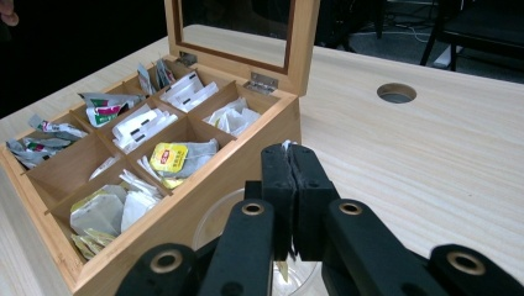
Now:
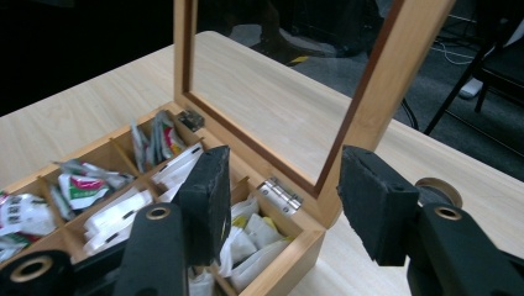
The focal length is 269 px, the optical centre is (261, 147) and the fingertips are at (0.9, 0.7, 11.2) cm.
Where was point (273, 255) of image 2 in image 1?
[259, 117]
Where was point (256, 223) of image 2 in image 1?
[246, 112]
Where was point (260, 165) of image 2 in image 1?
[243, 70]
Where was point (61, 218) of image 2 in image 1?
[92, 128]
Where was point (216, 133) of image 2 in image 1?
[207, 62]
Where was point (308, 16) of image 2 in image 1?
out of view
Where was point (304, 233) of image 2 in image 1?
[282, 99]
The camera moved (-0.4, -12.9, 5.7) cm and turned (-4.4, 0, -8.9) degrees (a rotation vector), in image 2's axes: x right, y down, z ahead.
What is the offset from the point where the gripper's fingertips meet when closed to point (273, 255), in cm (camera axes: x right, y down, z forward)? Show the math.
In image 1: (259, 117)
Lens distortion: small
Without the rotation = (259, 117) rotated by (4.4, 0, 8.9) degrees = (265, 96)
Shift in y = 96 - 255 = -159 px
Pixels from centre = 96 - 147 = -51 px
Depth = (focal length * move down - pixels from centre * move ahead) / shift = (269 * (-12.9) - (-51) * 5.7) / (-159) = (-3470.1 - (-290.7)) / (-159) = -3179.4 / (-159) = 20.0 cm
Right of the camera = (x - centre x) * depth / focal length = (273 - 261) * 20.0 / 269 = 0.9 cm
Down from the camera = (y - centre y) * depth / focal length = (255 - 147) * 20.0 / 269 = 8.0 cm
Offset = (right, down, depth) - fingertips = (0.9, 8.0, 20.0) - (0.9, 0.7, 11.2) = (0.0, 7.3, 8.8) cm
Would closing now pinch that exact spot? no
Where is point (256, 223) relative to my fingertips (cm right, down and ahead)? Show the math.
In image 1: (246, 112)
Lens distortion: small
Without the rotation = (246, 112) rotated by (4.4, 0, 8.9) degrees = (253, 89)
Shift in y = 89 - 223 = -134 px
Pixels from centre = 89 - 147 = -58 px
Depth = (focal length * move down - pixels from centre * move ahead) / shift = (269 * (-12.9) - (-58) * 5.7) / (-134) = (-3470.1 - (-330.6)) / (-134) = -3139.5 / (-134) = 23.4 cm
Right of the camera = (x - centre x) * depth / focal length = (256 - 261) * 23.4 / 269 = -0.4 cm
Down from the camera = (y - centre y) * depth / focal length = (223 - 147) * 23.4 / 269 = 6.6 cm
Offset = (right, down, depth) - fingertips = (-0.4, 6.6, 23.4) - (0.9, 0.7, 11.2) = (-1.3, 5.9, 12.2) cm
Would closing now pinch that exact spot? no
